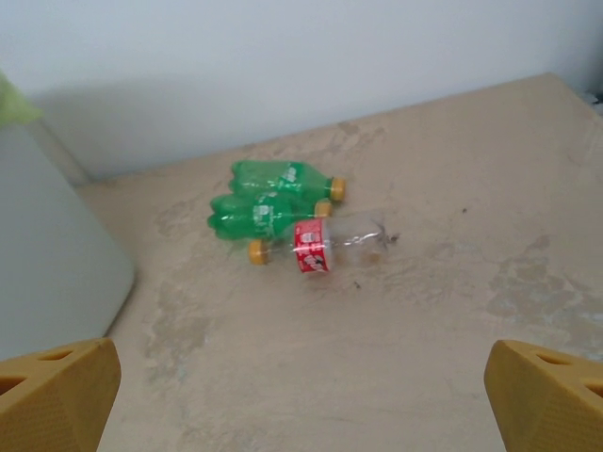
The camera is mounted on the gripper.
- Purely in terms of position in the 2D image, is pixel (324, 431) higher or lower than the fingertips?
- Lower
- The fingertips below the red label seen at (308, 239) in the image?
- Yes
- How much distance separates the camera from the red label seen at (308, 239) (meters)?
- About 0.404 m
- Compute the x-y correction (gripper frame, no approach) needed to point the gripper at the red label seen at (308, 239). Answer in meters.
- Right: 0.006 m, down: 0.125 m
